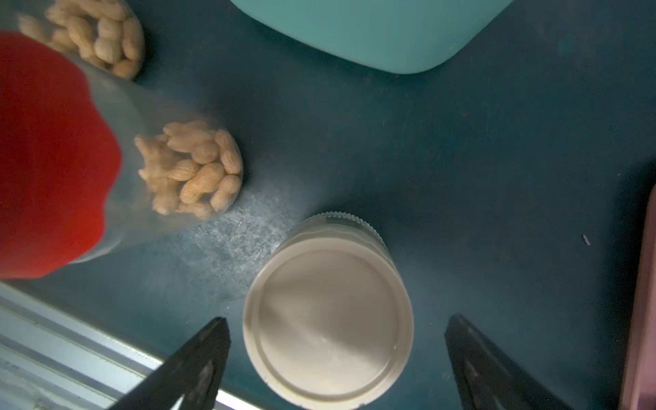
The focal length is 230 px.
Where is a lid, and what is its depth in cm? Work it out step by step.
Location: (329, 329)
Edge pixels: (244, 323), (412, 323)
Apparent size = 412 - 244 = 168 px
Actual size: about 7.6 cm
Depth = focal length * actual size / apparent size = 230 * 7.6 / 168 = 10.4 cm
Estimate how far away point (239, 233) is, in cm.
18.4
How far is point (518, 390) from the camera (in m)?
0.063
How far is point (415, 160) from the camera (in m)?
0.176
